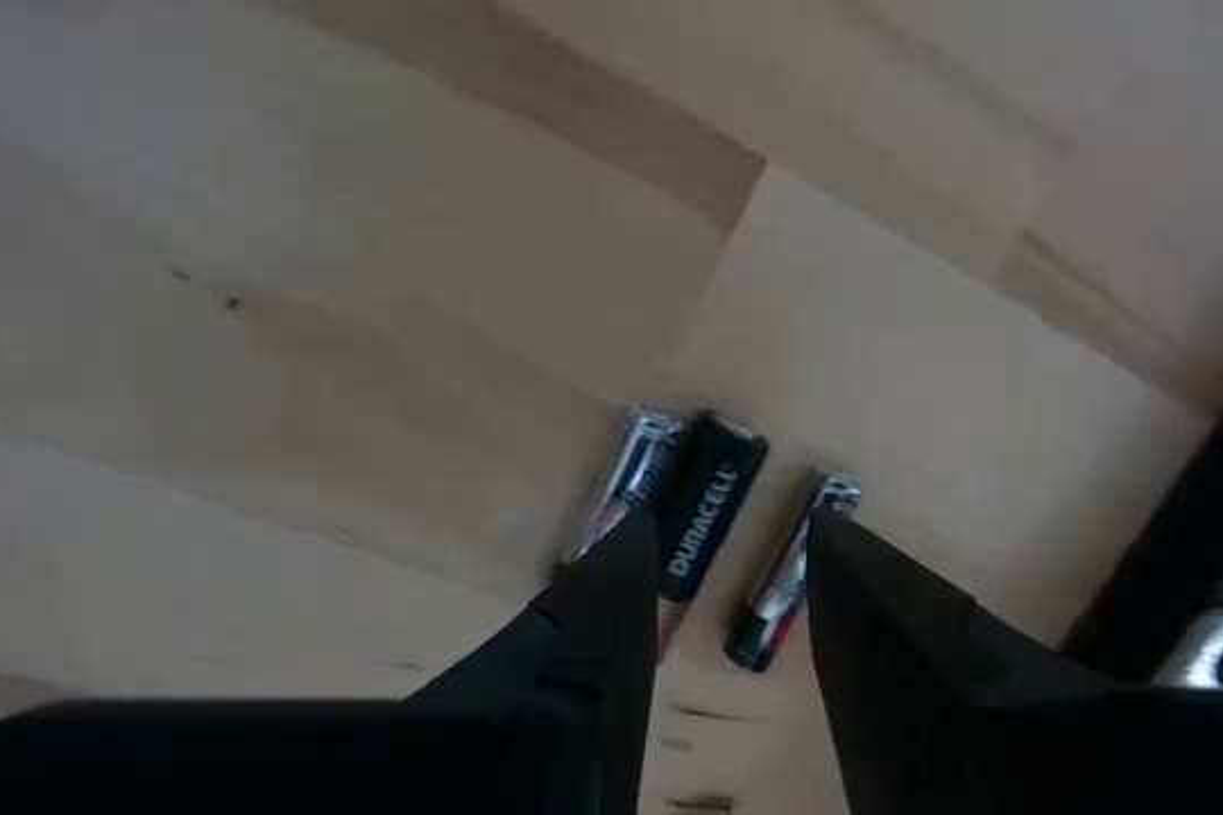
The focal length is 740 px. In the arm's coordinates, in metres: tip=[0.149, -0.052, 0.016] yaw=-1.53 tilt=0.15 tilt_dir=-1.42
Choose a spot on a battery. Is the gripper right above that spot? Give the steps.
Battery: pixel (775, 601)
Going straight down, the gripper lands at: (691, 476)
Offset right in the image ≈ 0.018 m
Offset up in the image ≈ -0.030 m
Image right, in the arm's axes = (cos(yaw), sin(yaw)) = (cos(-1.53), sin(-1.53)) = (0.041, -0.999)
Image up, in the arm's axes = (-sin(yaw), cos(yaw)) = (0.999, 0.041)
Move = offset right × image right + offset up × image up = 0.018 × (0.041, -0.999) + (-0.030) × (0.999, 0.041) = (-0.029, -0.019) m
New position = tip + move = (0.149, -0.052) + (-0.029, -0.019) = (0.120, -0.071) m
Distance to move = √((-0.029)² + (-0.019)²) = 0.035 m
Lined up (within 0.02 m)? 0.035 ≥ 0.02, so no
